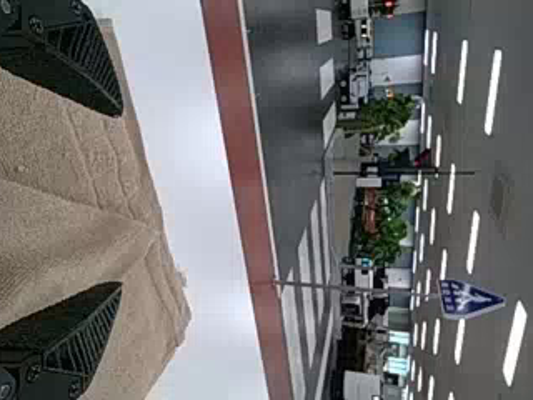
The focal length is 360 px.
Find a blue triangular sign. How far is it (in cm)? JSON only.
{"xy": [468, 302], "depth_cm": 301.6}
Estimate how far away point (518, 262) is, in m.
4.443
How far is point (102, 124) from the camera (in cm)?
29.4
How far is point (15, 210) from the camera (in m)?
0.215
